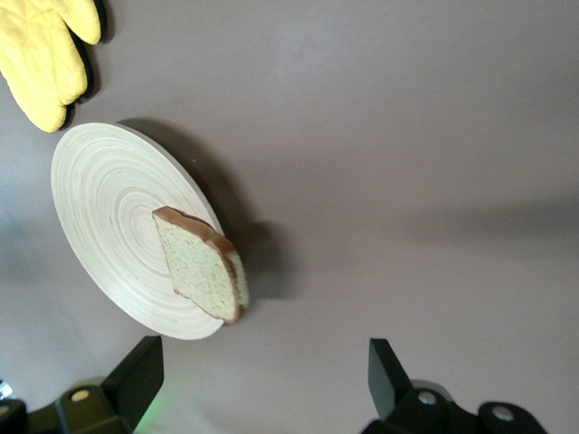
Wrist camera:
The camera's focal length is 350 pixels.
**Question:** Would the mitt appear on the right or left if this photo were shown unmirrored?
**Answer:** left

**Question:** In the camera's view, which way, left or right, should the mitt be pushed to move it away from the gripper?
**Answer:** left

